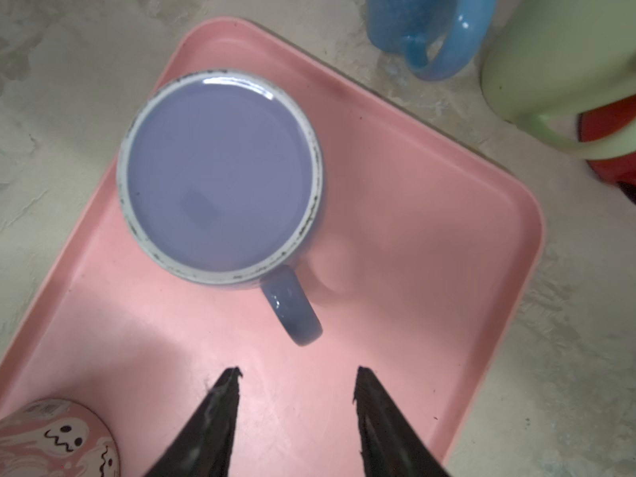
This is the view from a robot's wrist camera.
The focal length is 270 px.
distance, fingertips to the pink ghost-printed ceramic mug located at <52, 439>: 15 cm
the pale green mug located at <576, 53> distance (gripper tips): 19 cm
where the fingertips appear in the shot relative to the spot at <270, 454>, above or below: above
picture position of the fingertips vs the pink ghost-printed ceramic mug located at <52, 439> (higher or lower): higher
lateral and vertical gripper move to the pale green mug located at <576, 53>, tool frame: right by 13 cm, up by 10 cm
